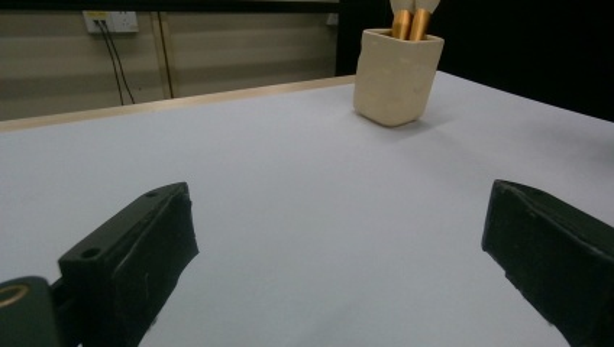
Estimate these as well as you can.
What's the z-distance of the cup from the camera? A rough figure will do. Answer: The camera is 370 millimeters from the cup.
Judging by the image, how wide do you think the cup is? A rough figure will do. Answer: I'd say 96 millimeters.
